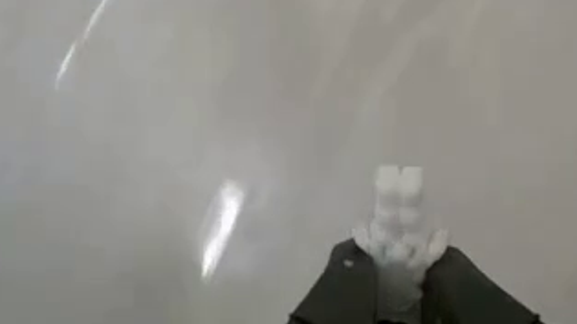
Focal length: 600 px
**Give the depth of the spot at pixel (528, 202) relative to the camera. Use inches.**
11.0 inches

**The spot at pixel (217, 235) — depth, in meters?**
0.234 meters

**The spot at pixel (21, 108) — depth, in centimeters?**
22.2 centimeters

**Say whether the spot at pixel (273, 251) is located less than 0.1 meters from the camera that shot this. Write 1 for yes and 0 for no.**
0

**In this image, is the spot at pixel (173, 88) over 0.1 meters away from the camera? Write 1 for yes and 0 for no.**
1

